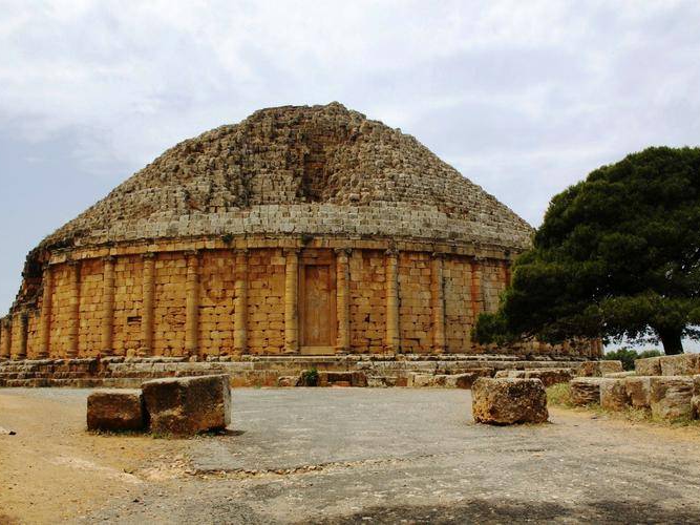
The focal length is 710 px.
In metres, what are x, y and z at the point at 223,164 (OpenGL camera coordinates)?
(-5.45, 4.21, -30.19)

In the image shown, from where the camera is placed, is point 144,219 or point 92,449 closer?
point 92,449

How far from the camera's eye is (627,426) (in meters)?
9.98

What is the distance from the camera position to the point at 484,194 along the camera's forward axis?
3348 centimetres

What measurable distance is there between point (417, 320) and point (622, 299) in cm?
787

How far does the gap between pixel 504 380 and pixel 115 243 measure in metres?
20.9

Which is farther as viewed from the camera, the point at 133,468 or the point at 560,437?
the point at 560,437

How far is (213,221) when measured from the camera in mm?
26838

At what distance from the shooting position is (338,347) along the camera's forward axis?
84.1ft

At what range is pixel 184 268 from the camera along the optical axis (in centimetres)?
2678

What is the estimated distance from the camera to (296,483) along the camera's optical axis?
626 cm

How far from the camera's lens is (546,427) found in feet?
32.5

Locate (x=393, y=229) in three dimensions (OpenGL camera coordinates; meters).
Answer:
(1.64, 1.26, -26.94)

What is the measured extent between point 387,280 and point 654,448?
739 inches

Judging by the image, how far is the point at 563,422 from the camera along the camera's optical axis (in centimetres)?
1061

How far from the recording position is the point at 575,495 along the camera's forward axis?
5.54 meters

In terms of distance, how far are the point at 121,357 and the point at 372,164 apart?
42.6ft

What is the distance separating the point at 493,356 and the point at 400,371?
499 centimetres

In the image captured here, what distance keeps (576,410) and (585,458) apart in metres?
5.50

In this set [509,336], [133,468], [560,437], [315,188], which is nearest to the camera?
[133,468]

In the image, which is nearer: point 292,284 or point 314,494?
point 314,494

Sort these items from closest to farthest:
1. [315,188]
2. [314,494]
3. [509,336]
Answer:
[314,494]
[509,336]
[315,188]

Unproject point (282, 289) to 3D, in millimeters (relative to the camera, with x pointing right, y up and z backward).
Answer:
(-2496, -993, -26189)
